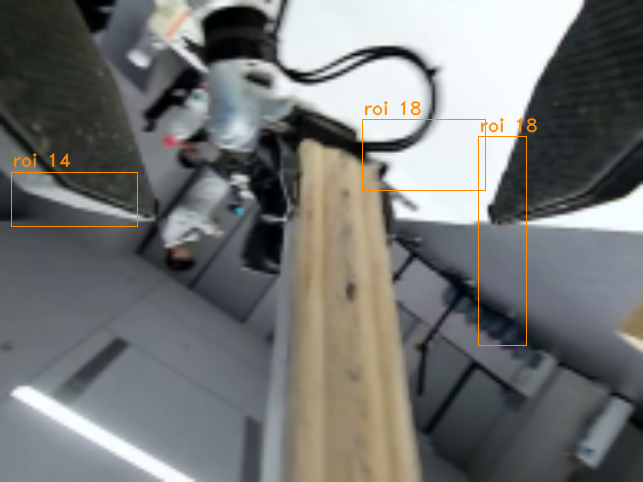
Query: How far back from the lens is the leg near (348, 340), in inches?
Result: 6.3 inches
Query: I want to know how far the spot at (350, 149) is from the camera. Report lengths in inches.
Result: 10.5 inches
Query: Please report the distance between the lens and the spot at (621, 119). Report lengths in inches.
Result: 2.1 inches
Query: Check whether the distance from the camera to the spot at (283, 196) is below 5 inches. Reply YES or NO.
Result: NO
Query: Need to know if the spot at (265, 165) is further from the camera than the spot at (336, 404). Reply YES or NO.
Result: YES
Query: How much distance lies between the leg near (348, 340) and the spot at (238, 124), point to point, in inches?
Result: 7.8 inches
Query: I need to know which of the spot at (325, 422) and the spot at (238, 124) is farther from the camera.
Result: the spot at (238, 124)
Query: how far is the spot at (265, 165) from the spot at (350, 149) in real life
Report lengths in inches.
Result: 2.9 inches
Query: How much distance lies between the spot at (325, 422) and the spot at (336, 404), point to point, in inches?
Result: 0.3 inches
